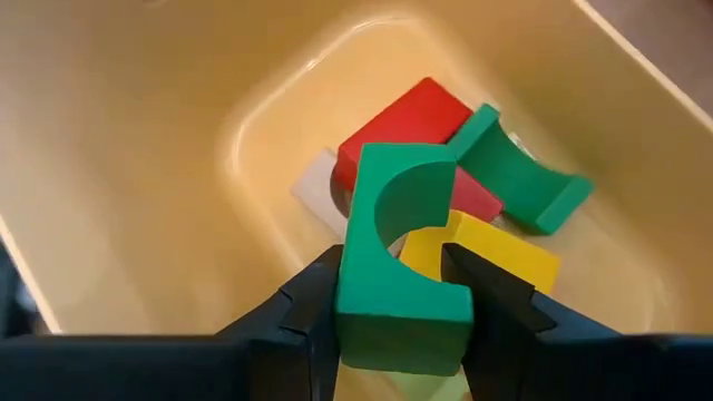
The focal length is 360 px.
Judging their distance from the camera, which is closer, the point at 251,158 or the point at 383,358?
the point at 383,358

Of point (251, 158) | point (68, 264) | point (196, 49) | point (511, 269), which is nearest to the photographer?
point (68, 264)

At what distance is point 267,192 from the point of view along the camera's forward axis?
209 mm

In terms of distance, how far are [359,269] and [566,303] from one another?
14.2cm

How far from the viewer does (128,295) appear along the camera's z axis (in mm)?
119

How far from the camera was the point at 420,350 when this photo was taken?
0.083m

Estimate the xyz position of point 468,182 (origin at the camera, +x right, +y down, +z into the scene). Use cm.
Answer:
(4.8, -1.0, 16.0)

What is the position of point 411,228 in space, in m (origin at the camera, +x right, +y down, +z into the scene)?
(0.018, 0.008, 0.122)

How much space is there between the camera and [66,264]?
0.106m

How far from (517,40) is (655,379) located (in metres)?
0.149

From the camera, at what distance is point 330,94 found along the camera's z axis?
0.678 ft

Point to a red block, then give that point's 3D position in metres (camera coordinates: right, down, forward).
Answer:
(414, 120), at (0.025, -0.037, 0.161)

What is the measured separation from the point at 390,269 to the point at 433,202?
0.137 feet

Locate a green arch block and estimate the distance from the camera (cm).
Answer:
[397,262], 8.3 cm

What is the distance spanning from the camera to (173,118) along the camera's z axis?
0.179 m

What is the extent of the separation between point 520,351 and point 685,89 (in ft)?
0.631

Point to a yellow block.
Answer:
(497, 255)

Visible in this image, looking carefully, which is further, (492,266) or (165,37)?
(165,37)

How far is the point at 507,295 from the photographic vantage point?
7.2 centimetres

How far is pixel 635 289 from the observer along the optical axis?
17.0 cm
